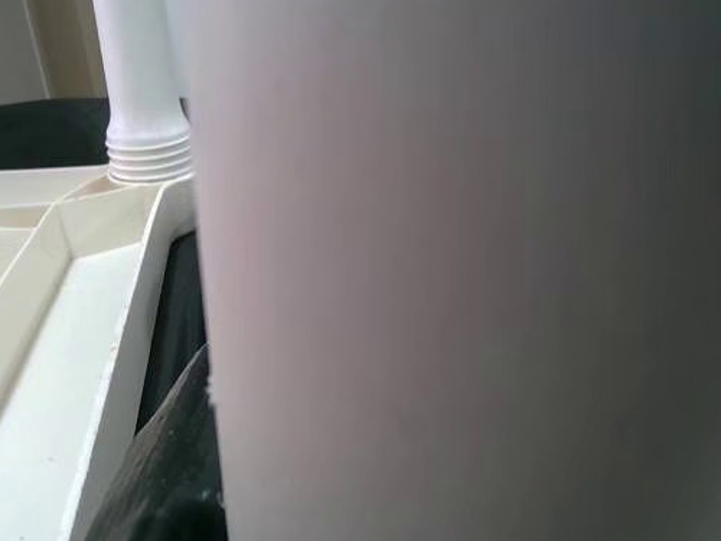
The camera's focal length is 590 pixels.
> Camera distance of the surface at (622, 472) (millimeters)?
63 mm
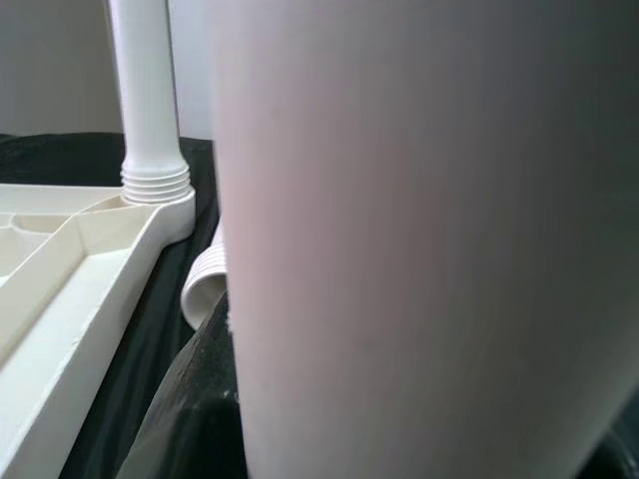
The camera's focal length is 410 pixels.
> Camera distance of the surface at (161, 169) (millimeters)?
288 mm
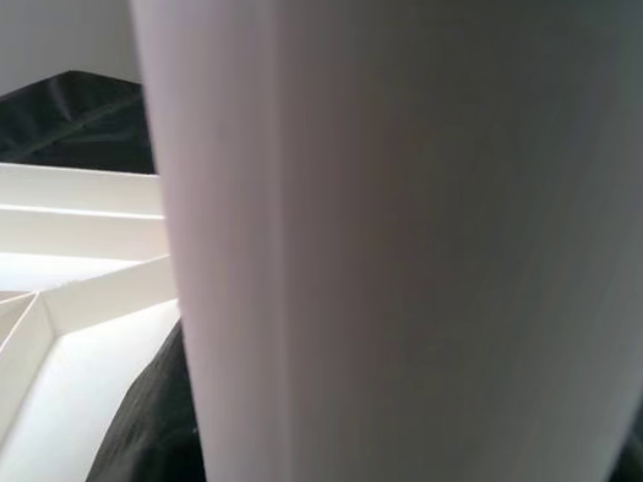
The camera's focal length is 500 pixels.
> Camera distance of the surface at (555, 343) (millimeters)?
55 mm
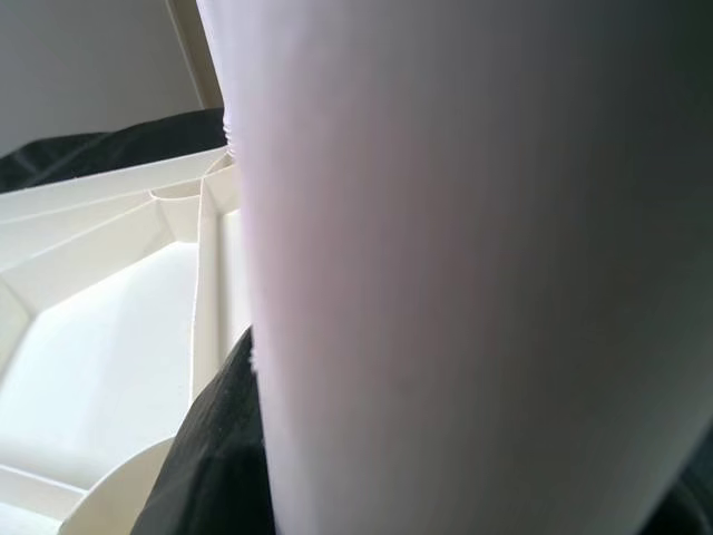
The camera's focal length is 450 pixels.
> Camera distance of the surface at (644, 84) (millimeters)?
55 mm
